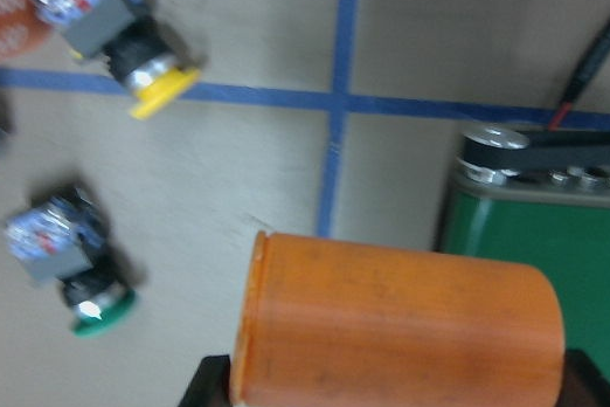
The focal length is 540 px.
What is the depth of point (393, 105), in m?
0.297
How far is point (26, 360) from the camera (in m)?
0.343
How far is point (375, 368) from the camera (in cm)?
13.5
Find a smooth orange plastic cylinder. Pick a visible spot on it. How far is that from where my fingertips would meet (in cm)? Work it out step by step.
Where the fingertips would meet: at (387, 366), depth ≈ 16.0 cm
Smooth orange plastic cylinder: at (357, 330), depth ≈ 13.5 cm
Ahead = object depth - fingertip depth = 13.5 - 16.0 = -2.5 cm
Right of the fingertips ≈ -1.0 cm
Down from the fingertips ≈ -1.8 cm
Distance = sqrt(ahead^2 + right^2 + down^2) = sqrt((-2.5)^2 + (-1.0)^2 + (-1.8)^2) = 3.2 cm
